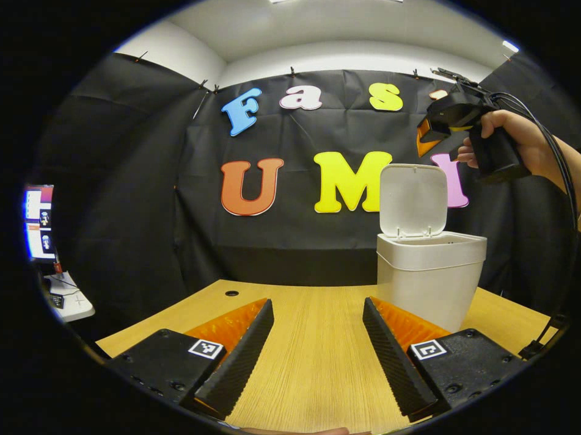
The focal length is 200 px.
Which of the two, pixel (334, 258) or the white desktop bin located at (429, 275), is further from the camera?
pixel (334, 258)
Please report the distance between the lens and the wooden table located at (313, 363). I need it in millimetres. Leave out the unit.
275
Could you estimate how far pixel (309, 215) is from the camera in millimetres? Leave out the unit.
759
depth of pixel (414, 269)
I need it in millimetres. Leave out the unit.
236
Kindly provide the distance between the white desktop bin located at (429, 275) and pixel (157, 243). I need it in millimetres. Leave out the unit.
925
